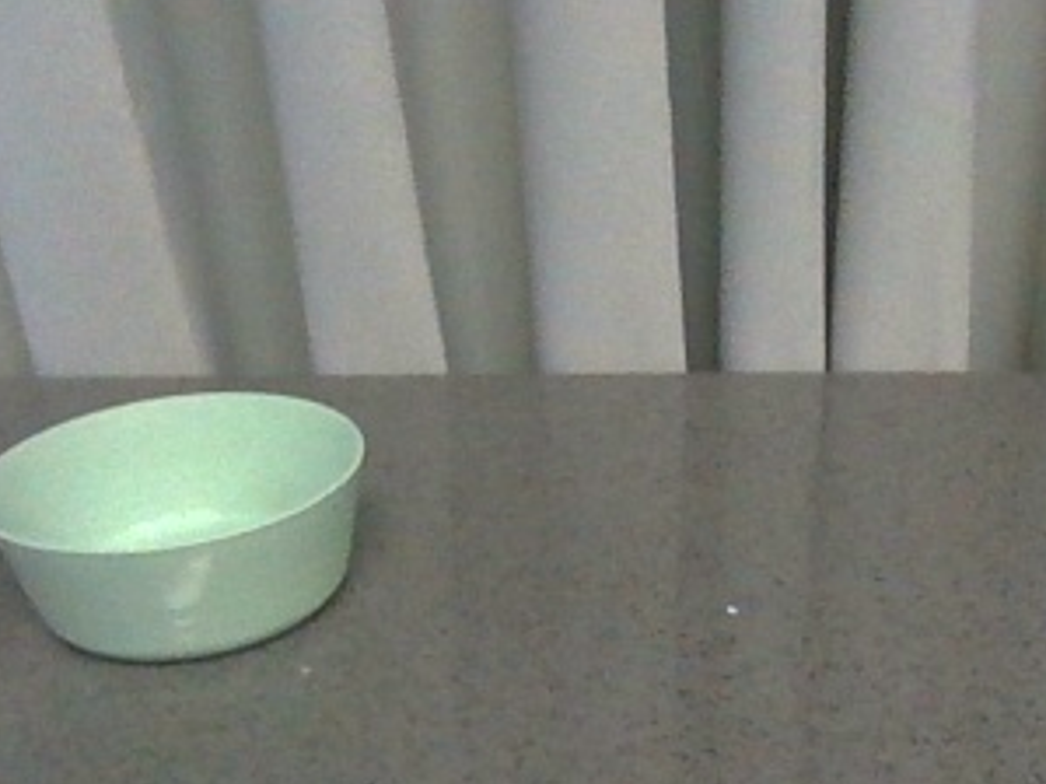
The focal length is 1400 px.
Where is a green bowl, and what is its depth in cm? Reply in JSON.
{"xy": [92, 495], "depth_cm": 47.1}
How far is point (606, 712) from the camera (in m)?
0.397
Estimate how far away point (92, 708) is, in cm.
40.2
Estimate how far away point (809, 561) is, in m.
0.473
